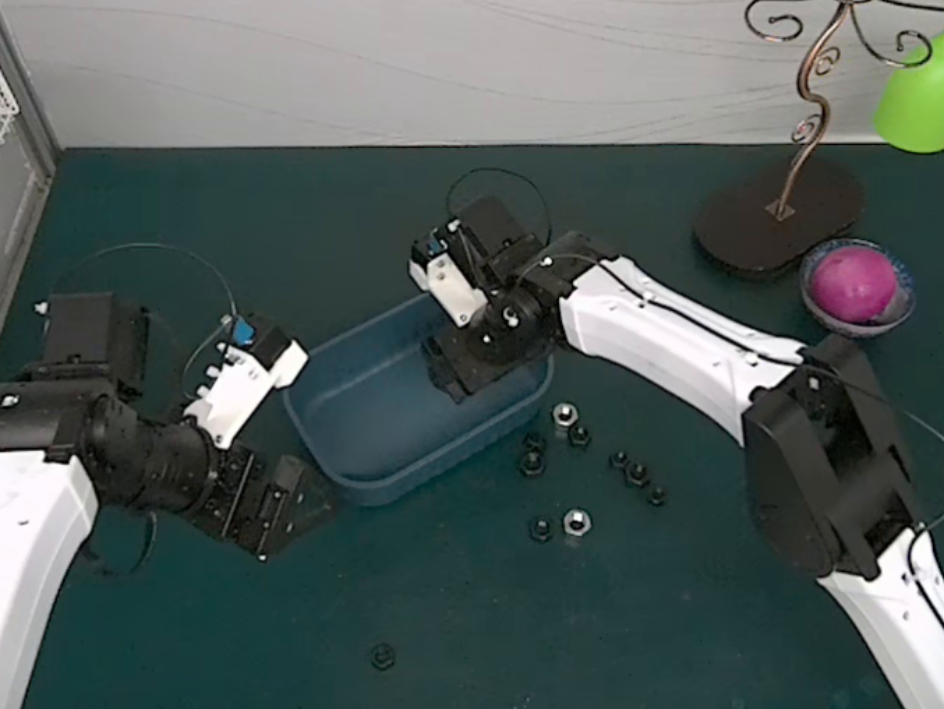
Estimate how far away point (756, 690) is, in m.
0.841
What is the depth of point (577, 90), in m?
1.195
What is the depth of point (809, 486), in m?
0.603
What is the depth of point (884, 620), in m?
0.631
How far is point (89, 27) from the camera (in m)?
1.113
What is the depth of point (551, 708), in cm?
83.4
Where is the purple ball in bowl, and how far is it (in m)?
(859, 289), 1.021 m
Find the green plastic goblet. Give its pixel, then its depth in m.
(922, 106), 0.967 m
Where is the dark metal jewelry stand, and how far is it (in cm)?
(755, 240), 113.6 cm
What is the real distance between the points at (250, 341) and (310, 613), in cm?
32.1
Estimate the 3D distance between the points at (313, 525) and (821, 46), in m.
0.642
